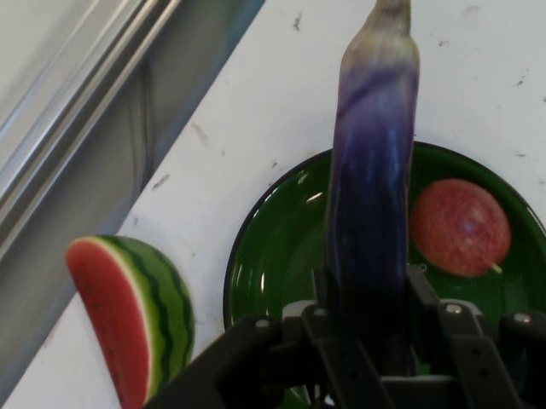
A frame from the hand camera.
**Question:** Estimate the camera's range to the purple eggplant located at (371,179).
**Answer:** 15.5cm

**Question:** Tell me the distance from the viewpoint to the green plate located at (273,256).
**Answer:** 39.9cm

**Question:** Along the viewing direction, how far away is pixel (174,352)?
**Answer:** 37.1cm

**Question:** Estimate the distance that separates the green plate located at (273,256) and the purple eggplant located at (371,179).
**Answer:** 25.1cm

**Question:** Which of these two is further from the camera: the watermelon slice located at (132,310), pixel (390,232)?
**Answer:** The watermelon slice located at (132,310)

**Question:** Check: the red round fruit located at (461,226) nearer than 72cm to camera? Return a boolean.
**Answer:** True

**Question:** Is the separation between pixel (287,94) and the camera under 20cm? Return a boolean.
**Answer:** False

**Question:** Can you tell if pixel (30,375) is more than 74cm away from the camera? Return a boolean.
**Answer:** False

